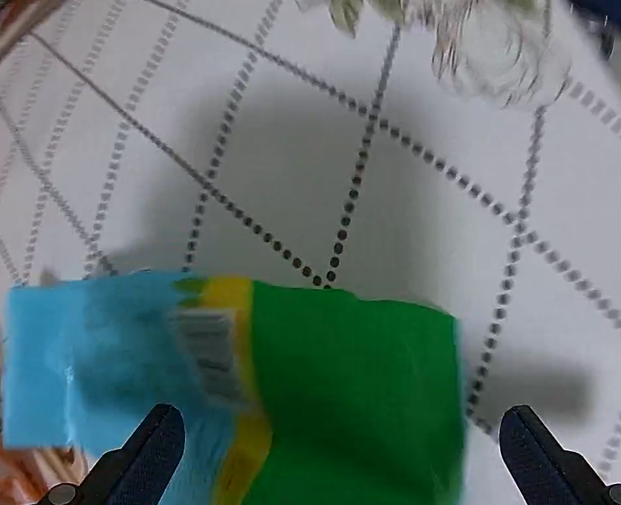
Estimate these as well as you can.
Next, the distance between the surface at 416,118 and the surface at 576,67. Use inches. 2.6 in
The surface at 61,263 is how far from the surface at 467,481, in inches? 7.7 in
How far off is the surface at 576,67 from whoever took this picture, in inches? 4.4 in
Distance between the surface at 515,323 and the surface at 231,79 please
Use inches. 5.5 in
Let me know whether the surface at 515,323 is farther from the camera than 7 in. nope
Is it the case that the surface at 61,263 is closer to the camera than the surface at 467,481? nope
